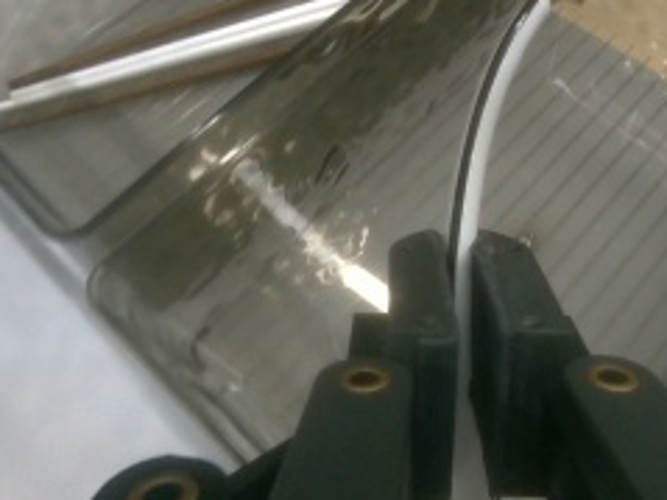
Q: What distance separates pixel (330,96) from the camera in centimeters?
A: Roughly 22.6 cm.
Q: Could you work out the distance between pixel (308,107) and pixel (193,99) in centimeters?
A: Best guess: 10.4 cm.
Q: Distance from camera: which is greater, pixel (353,129) or pixel (193,99)?
A: Farther: pixel (193,99)
Q: How far off is pixel (579,87) from whoever took this picture in centimeters?
A: About 27.5 cm.
